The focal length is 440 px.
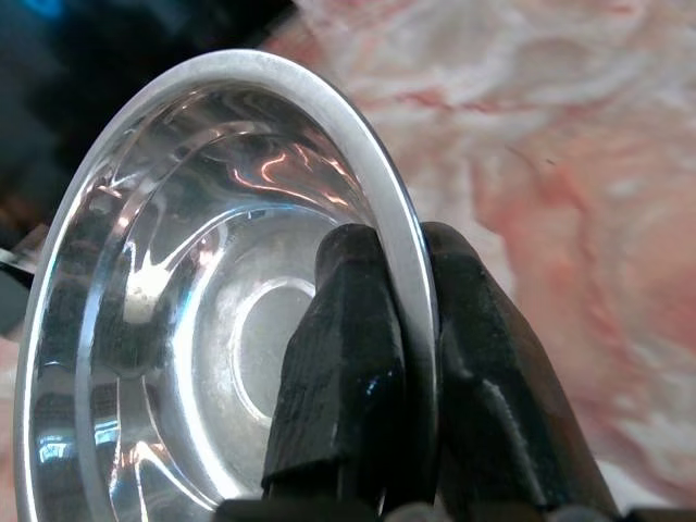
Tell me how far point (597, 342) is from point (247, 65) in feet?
0.561

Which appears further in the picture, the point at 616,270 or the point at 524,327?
the point at 616,270

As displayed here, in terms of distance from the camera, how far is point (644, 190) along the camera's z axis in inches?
8.24

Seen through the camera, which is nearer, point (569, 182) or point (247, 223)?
point (247, 223)

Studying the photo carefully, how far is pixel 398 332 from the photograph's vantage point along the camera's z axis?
0.200 feet

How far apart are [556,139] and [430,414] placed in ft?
0.810

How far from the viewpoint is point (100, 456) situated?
145mm

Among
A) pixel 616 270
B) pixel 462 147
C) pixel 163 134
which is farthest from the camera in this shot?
pixel 462 147

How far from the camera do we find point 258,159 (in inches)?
5.30

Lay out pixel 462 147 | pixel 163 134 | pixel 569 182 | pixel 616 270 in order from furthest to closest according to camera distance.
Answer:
pixel 462 147 → pixel 569 182 → pixel 616 270 → pixel 163 134

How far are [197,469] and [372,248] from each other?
0.362ft

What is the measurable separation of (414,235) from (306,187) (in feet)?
0.218

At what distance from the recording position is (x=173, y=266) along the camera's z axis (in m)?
0.159

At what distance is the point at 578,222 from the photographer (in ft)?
0.717

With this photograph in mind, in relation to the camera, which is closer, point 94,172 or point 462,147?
point 94,172

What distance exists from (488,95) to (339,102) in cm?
28.2

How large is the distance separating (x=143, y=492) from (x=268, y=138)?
0.118 meters

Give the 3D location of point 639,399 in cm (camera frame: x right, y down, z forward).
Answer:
(10.9, 5.5, 16.1)

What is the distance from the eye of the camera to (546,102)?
286mm

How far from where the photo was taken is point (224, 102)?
0.117 metres

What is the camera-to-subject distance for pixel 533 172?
0.838 feet

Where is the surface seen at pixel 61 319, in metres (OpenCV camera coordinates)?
(-0.101, 0.024, 0.154)

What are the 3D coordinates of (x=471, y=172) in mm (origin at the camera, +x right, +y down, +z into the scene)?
(81, -53, 285)
